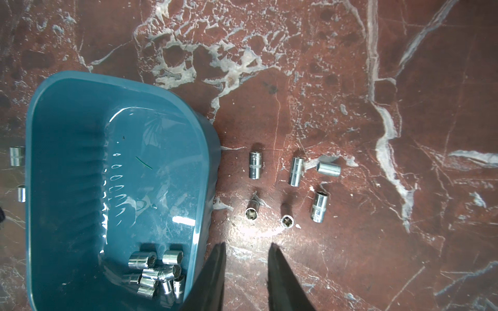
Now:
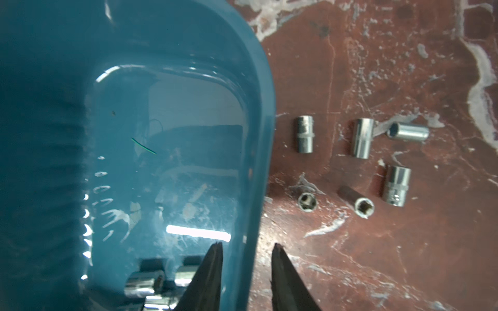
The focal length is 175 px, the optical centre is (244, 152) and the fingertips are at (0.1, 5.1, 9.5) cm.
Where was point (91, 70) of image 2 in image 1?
[108, 111]
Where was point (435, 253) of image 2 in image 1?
[349, 258]
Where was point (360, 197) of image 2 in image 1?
[287, 214]
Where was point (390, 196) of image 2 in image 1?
[313, 214]
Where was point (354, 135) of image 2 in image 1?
[291, 168]
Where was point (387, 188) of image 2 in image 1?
[312, 208]
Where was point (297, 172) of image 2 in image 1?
[251, 190]
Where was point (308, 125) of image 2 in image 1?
[256, 159]
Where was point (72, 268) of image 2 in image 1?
[93, 245]
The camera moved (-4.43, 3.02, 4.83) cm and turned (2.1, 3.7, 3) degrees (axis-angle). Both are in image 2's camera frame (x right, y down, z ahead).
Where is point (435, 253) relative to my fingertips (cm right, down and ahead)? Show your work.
In image 1: (349, 258)
Lens distortion: small
Without the rotation = (349, 258) rotated by (-2.1, -3.7, -3) degrees = (342, 257)
Disparity in x = 342 - 435 = -93 px
Pixels from centre = 342 - 244 = 98 px
Depth = (focal length * move right - pixels from centre * move ahead) / disparity = (175 * (-4.43) - 98 * 4.83) / (-93) = (-775.25 - 473.34) / (-93) = -1248.59 / (-93) = 13.4 cm
Right of the camera ≈ 14.7 cm
Down from the camera ≈ 7.2 cm
Offset = (right, down, depth) - fingertips = (14.7, 7.2, 13.4) - (0.1, 5.1, 9.5) = (14.6, 2.1, 3.9) cm
Between the fingers? no
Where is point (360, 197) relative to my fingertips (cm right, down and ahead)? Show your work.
In image 1: (287, 214)
Lens distortion: small
Without the rotation = (287, 214) rotated by (-2.1, -3.7, -3) degrees = (279, 218)
Disparity in x = 279 - 360 = -81 px
Pixels from centre = 279 - 244 = 35 px
Depth = (focal length * move right - pixels from centre * move ahead) / disparity = (175 * (-4.43) - 35 * 4.83) / (-81) = (-775.25 - 169.05) / (-81) = -944.3 / (-81) = 11.7 cm
Right of the camera ≈ 7.8 cm
Down from the camera ≈ 2.8 cm
Offset = (right, down, depth) - fingertips = (7.8, 2.8, 11.7) - (0.1, 5.1, 9.5) = (7.7, -2.3, 2.2) cm
Between the fingers? no
